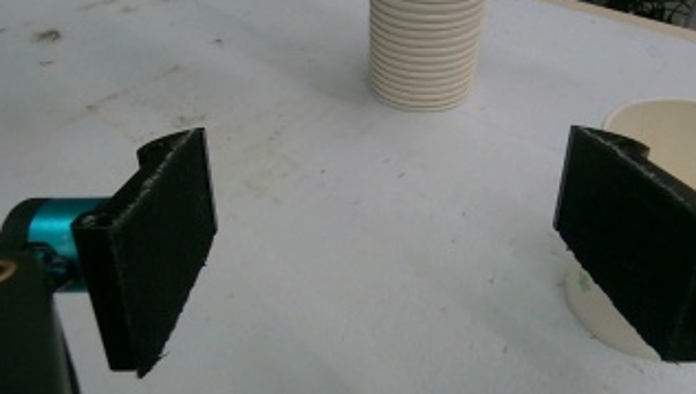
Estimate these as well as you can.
Question: Depth comparison between the surface at (157, 133) and the surface at (393, 313): which is farther? Return JSON.
Answer: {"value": "surface at (157, 133)"}

Question: What's the camera depth reading for the surface at (646, 227), in centimeters? Return JSON.
Answer: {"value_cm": 8.2}

Question: Please tell me the depth of the surface at (377, 381) as seen from the camera. Use centimeters. Return JSON.
Answer: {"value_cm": 18.6}

Question: Looking at this photo, what's the depth of the surface at (573, 243), in centimeters? Return JSON.
Answer: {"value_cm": 10.5}

Question: Would you say the surface at (38, 64) sits under 16 centimeters away from the camera? Return JSON.
Answer: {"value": false}

